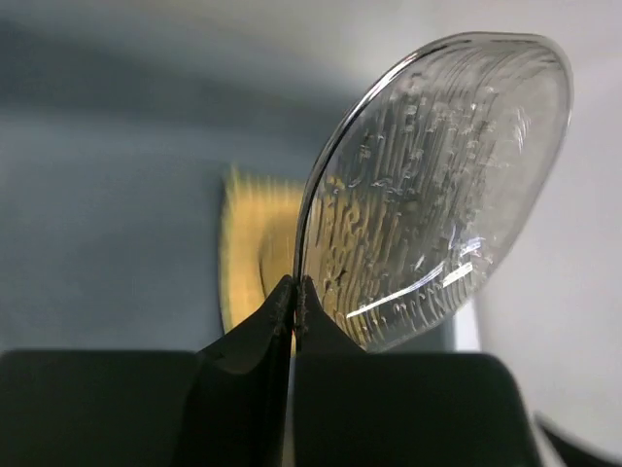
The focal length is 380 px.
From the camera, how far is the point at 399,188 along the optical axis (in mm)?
166

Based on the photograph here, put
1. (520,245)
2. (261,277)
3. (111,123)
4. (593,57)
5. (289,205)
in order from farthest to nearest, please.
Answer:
(520,245) → (593,57) → (289,205) → (261,277) → (111,123)

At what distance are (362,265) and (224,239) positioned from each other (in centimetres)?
29.5

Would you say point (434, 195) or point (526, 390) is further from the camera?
point (526, 390)

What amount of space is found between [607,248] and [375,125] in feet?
2.330

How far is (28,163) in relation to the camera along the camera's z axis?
0.329 m

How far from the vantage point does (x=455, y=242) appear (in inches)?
8.03

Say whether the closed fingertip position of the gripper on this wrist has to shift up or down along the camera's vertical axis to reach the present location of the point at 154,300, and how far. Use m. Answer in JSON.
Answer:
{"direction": "down", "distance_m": 0.048}

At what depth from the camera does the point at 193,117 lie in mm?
437

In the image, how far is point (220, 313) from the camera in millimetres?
437

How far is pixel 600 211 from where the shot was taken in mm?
654

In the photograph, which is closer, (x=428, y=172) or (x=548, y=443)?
(x=428, y=172)

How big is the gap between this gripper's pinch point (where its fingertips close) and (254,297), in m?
0.321

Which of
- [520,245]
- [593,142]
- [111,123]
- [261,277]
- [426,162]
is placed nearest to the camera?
[426,162]

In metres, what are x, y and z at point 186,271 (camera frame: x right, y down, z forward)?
(-0.136, 0.038, 0.415)

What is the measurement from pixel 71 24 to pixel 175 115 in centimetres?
12.0

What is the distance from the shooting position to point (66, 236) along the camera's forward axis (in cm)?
34.4

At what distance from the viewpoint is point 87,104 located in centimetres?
36.3

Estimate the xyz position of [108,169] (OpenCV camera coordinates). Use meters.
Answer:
(-0.199, -0.066, 0.371)

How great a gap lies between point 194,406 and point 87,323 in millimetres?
378

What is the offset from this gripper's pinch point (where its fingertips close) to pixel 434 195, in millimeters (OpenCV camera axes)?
(65, -36, 31)

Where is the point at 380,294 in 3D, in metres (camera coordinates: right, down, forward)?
(0.034, 0.028, 0.189)

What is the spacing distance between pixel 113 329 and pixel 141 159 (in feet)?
0.565

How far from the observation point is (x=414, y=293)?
201 millimetres

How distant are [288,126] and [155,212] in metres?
0.223

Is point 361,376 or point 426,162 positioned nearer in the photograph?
point 361,376

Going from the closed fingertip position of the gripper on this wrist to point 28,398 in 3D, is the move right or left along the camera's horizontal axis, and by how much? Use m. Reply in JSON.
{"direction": "left", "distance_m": 0.018}
